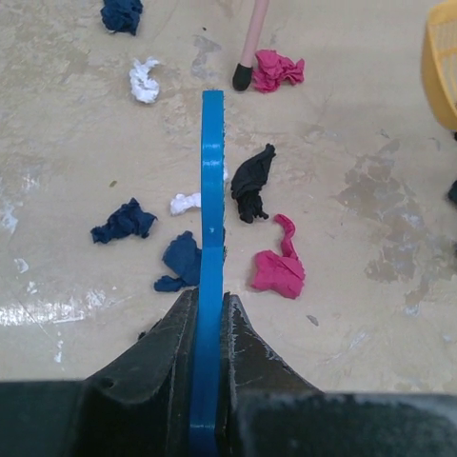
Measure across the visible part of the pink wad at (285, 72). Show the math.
Actual size ≈ 5.8 cm
Edge pixels: (253, 70), (303, 74)
Size in the image = √((303 - 253)² + (74 - 70)²) = 50 px
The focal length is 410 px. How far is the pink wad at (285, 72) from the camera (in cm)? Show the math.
Depth = focal length · actual size / size in the image = 410 · 5.8 / 50 = 47.6 cm
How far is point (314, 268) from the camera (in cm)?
41.9
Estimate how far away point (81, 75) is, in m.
0.42
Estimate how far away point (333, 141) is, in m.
0.46
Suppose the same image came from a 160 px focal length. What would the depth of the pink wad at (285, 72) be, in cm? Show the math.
Depth = focal length · actual size / size in the image = 160 · 5.8 / 50 = 18.6 cm
